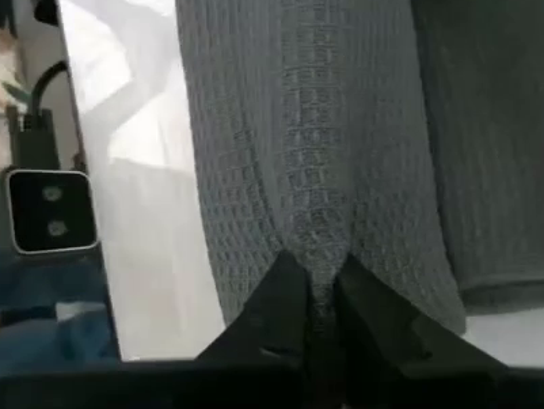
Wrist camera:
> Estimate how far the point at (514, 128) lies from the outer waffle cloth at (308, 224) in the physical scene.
Roughly 7.8 cm.
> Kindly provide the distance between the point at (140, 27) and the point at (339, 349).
I get 19.1 cm.
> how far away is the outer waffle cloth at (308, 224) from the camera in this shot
About 9.8 cm.
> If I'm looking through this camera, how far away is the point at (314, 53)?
Roughly 10.5 cm.
